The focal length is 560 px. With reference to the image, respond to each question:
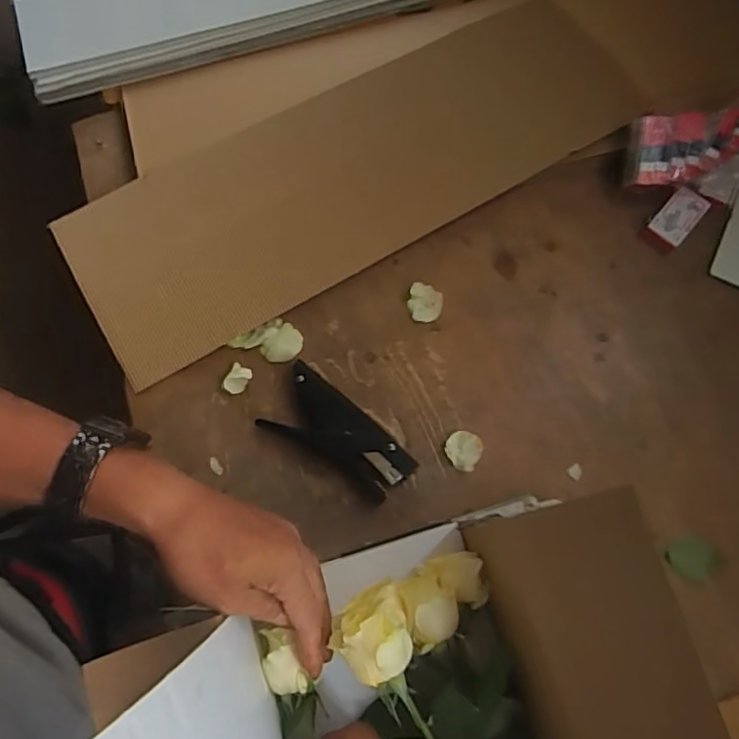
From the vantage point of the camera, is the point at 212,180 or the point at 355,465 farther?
the point at 212,180

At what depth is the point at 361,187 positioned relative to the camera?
0.597 meters

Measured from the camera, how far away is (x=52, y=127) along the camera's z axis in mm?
1410

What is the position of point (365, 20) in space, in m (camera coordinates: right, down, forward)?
(-0.005, -0.416, 0.672)

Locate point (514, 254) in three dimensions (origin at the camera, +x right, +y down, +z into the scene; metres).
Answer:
(0.155, -0.124, 0.604)

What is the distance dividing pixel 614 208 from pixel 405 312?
26.0cm

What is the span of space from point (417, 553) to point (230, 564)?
178 mm

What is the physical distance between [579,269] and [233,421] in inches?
15.51

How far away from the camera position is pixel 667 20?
2.134 ft

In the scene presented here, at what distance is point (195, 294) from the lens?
0.575m

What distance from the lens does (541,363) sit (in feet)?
1.866

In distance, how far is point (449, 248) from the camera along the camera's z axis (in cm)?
60.3

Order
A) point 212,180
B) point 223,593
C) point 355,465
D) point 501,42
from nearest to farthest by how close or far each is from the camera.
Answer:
point 223,593
point 355,465
point 212,180
point 501,42

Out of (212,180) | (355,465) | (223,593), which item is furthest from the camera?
(212,180)

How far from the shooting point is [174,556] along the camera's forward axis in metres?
0.321

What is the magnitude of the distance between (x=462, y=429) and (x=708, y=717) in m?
0.309

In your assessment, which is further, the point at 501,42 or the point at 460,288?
the point at 501,42

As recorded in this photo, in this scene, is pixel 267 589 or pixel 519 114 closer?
pixel 267 589

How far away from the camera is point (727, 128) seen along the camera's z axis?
59.0 centimetres

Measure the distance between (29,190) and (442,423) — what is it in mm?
1325

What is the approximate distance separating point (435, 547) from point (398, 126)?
442 millimetres

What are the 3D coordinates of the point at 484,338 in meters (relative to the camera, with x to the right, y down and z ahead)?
(0.118, -0.032, 0.579)

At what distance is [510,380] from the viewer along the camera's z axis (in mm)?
564
